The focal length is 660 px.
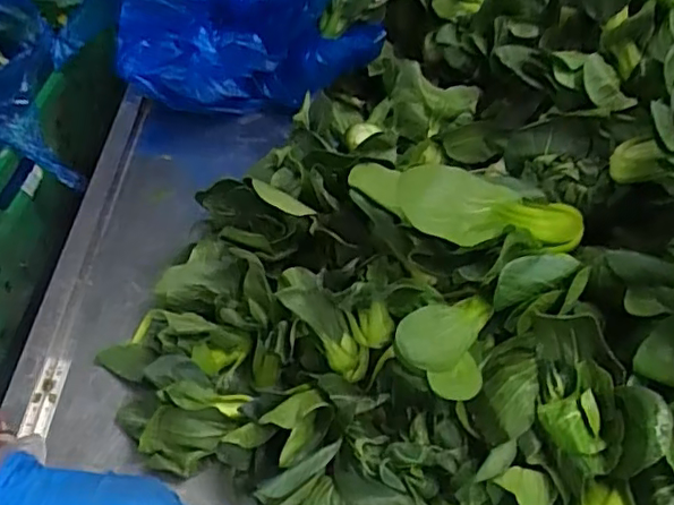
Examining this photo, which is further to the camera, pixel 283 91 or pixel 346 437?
pixel 283 91

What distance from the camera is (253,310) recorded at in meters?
0.475

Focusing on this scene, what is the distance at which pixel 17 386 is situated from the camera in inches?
17.99

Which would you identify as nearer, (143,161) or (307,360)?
(307,360)

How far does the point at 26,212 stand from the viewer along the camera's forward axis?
2.364ft

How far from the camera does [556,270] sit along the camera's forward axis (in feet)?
1.345

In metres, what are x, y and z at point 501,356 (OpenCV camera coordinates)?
(0.104, 0.066, 0.417)

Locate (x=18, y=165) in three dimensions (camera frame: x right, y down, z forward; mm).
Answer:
(-326, -89, 676)

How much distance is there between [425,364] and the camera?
39.2 centimetres

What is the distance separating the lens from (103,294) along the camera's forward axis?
1.744 feet

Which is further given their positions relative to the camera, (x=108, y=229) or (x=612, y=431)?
(x=108, y=229)

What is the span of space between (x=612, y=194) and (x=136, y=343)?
1.196 feet

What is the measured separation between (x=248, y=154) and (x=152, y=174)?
9.5 cm

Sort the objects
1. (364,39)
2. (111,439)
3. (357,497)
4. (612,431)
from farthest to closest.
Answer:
(364,39)
(111,439)
(357,497)
(612,431)

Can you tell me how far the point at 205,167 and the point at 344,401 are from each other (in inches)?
12.27

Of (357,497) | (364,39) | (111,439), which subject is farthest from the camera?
(364,39)

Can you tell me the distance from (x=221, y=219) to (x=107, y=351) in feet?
0.426

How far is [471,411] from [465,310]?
0.067 m

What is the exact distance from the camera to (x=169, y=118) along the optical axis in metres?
0.666

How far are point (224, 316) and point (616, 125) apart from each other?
12.51 inches

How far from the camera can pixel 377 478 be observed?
1.315ft

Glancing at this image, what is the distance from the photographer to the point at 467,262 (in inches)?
16.28

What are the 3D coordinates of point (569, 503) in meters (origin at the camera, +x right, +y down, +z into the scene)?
(0.133, 0.144, 0.377)
